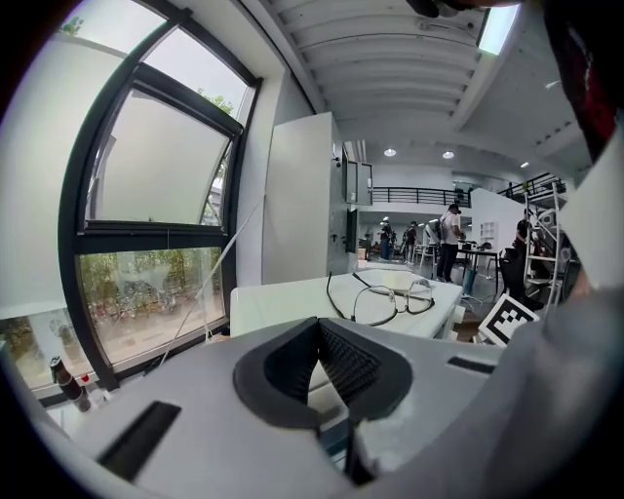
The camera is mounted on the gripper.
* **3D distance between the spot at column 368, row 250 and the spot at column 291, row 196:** 5.32 m.
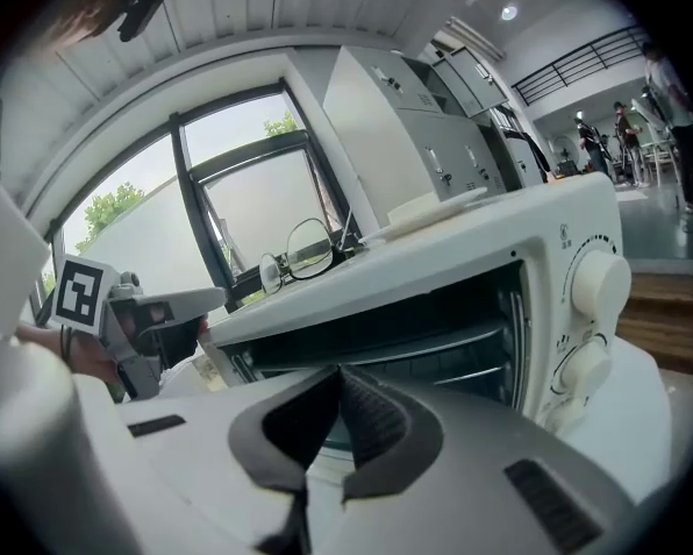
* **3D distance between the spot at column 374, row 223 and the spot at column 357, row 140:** 0.44 m.
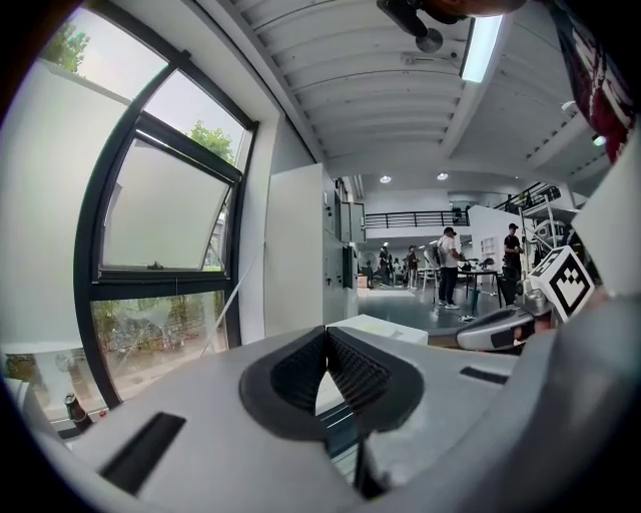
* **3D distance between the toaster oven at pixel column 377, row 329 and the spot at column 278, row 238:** 0.78 m.
